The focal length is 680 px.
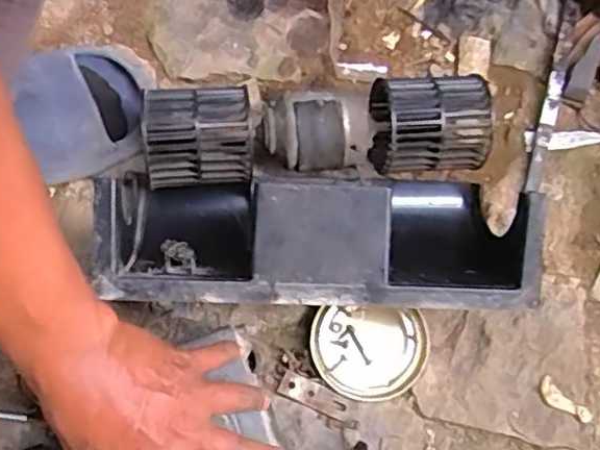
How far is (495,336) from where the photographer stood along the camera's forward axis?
2.043ft

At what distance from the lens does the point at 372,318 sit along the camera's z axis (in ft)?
2.01

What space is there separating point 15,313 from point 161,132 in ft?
0.82

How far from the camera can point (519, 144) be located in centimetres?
66.6

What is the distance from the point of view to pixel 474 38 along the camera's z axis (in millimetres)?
671

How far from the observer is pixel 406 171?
63.5 cm

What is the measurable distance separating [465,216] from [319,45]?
0.22m

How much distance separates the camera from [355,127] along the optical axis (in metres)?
0.58

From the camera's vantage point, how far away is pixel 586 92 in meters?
0.68

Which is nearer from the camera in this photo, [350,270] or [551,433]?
[350,270]

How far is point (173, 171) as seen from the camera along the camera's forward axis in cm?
56.7

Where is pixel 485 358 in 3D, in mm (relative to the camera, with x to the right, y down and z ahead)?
(166, 120, 618)

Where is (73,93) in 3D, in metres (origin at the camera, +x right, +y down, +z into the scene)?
(-0.202, -0.117, 0.597)

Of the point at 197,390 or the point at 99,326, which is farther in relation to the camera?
the point at 197,390

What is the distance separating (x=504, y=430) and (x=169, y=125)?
1.294 ft

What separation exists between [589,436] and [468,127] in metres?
0.29

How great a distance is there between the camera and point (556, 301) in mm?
638

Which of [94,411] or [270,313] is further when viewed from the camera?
[270,313]

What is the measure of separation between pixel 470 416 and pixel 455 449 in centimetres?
3.2

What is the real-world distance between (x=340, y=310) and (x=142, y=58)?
1.000 ft

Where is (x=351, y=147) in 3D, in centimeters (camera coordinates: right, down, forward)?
(4.4, -6.6, 58.2)

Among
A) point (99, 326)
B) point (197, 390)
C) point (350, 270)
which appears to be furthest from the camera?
point (350, 270)

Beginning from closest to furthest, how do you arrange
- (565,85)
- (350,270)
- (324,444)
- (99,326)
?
(99,326)
(350,270)
(324,444)
(565,85)
